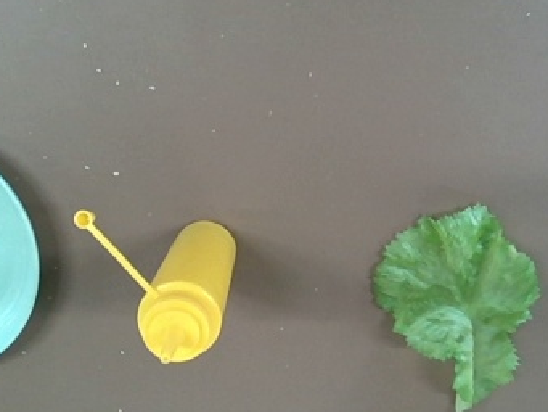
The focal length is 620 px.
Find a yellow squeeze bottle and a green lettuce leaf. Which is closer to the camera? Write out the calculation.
Yellow squeeze bottle: pixel (180, 311), depth ≈ 33.6 cm
Green lettuce leaf: pixel (455, 287), depth ≈ 48.1 cm
Depths: 33.6 < 48.1
Closer to the camera: yellow squeeze bottle
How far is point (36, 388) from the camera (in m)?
0.522
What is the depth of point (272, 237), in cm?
48.6
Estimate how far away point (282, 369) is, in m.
0.512
